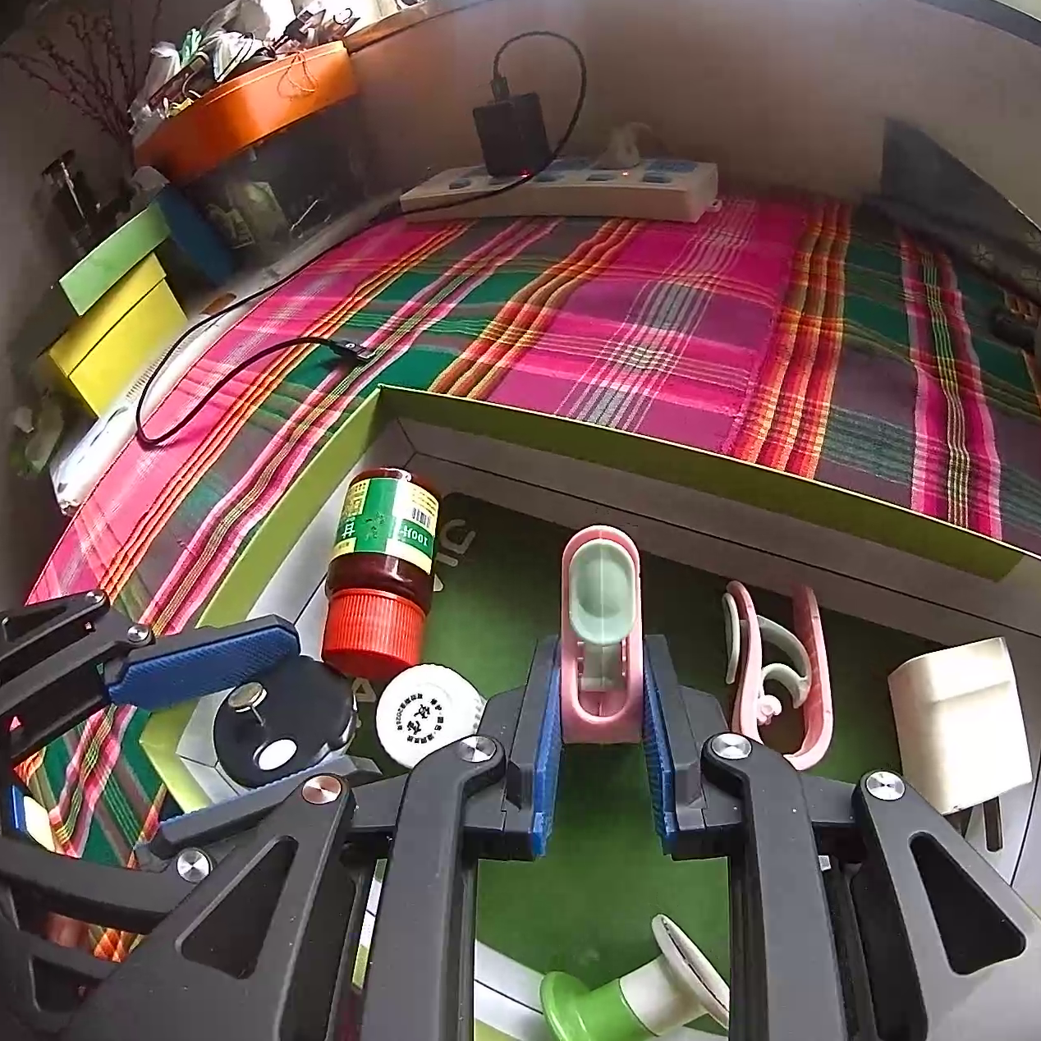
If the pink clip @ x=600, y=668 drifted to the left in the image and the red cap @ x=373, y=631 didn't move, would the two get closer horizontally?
Yes
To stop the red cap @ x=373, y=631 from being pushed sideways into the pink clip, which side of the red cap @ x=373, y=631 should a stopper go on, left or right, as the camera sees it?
Right
